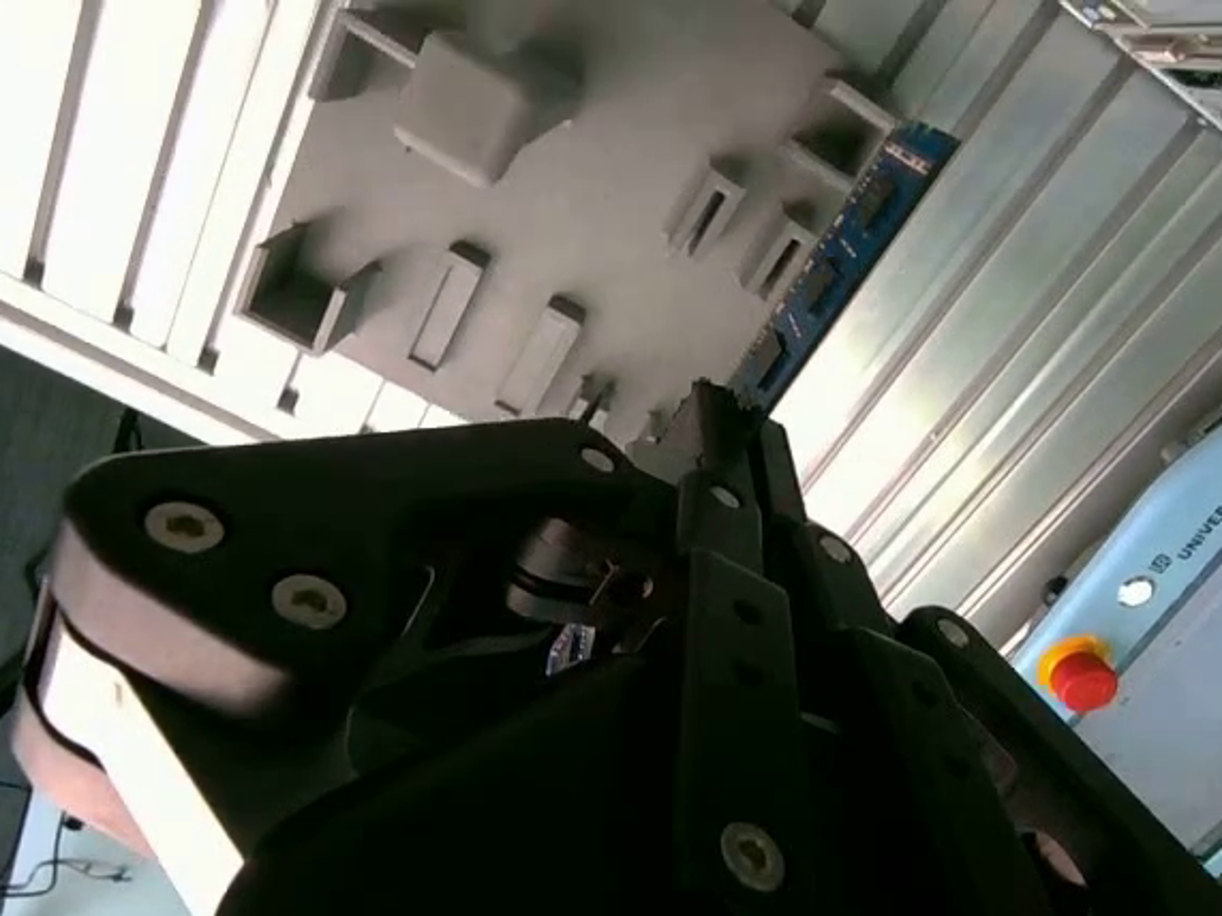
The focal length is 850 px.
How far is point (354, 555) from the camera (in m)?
0.082
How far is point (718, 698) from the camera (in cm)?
8.1
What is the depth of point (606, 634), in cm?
11.4
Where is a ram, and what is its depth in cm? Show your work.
Location: (846, 240)
Edge pixels: (745, 397), (930, 130)
Span in pixels = √((930 − 745)² + (397 − 130)²) = 325 px
Actual span ≈ 5.8 cm
Depth = focal length × actual span / span in pixels = 850 × 5.8 / 325 = 15.2 cm
